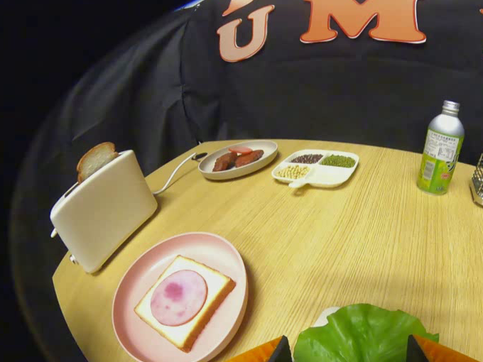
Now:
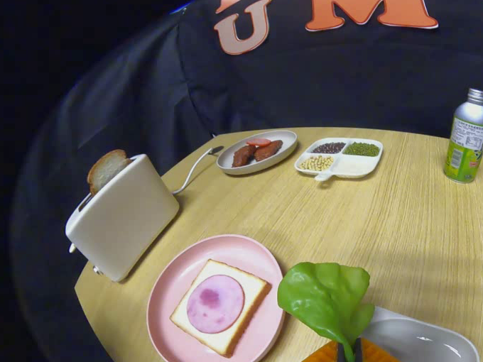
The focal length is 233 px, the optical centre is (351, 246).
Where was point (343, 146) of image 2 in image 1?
[320, 158]
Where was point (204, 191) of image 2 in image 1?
[183, 193]
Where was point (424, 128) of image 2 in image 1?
[401, 143]
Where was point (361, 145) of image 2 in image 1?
[338, 158]
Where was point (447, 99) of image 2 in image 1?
[426, 114]
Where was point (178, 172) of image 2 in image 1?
[161, 174]
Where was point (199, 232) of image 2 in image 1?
[174, 230]
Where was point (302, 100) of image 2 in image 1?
[287, 113]
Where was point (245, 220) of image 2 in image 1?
[218, 222]
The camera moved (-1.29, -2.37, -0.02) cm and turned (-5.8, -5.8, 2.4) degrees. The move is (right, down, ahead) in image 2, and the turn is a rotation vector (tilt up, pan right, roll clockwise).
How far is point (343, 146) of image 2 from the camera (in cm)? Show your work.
Same point in image 1: (320, 158)
Lens distortion: too large to triangulate
Depth ≈ 45.9 cm
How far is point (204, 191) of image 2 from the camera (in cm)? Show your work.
Same point in image 1: (183, 193)
Lens distortion: too large to triangulate
Depth ≈ 42.9 cm
